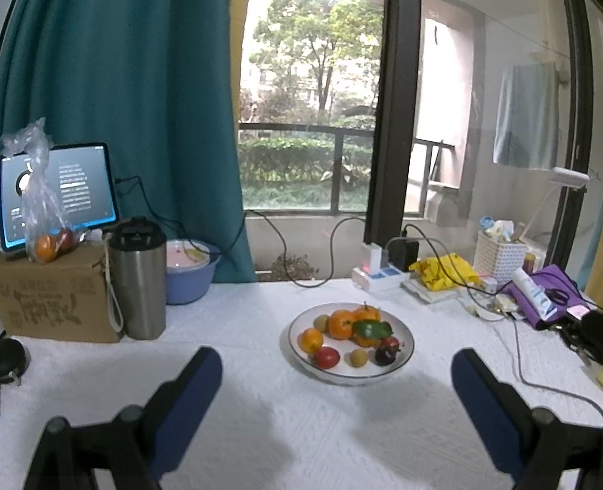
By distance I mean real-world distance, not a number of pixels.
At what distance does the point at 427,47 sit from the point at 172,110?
0.663 meters

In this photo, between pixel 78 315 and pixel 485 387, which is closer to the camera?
pixel 485 387

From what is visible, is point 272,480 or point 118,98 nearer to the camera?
point 272,480

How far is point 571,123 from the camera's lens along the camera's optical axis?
2.371ft

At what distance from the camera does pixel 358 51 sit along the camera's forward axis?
0.647 metres

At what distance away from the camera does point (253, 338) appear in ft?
1.381

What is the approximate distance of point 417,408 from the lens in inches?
11.69

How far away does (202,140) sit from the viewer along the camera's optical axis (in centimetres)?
45.4

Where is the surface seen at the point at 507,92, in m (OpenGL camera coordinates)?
(0.638, 0.514, -0.711)

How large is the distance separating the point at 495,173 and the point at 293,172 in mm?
627

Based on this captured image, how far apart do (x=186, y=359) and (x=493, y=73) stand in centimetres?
106.7

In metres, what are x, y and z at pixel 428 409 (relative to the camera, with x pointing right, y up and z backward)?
(0.145, -0.192, -0.292)

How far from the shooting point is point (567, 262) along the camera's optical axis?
830 mm

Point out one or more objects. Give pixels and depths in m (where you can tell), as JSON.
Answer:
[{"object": "bag", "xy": [43, 198]}, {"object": "fruits", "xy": [346, 332], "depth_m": 0.405}, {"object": "box", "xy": [55, 291]}, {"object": "table", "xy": [317, 469], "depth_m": 0.225}, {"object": "flask", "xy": [138, 286], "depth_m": 0.353}, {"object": "plate", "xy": [398, 363]}]

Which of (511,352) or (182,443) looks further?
(511,352)

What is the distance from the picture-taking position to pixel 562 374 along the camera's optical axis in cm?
29.8

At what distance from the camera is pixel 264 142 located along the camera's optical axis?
67.9 centimetres

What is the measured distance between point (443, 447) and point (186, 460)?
265 mm
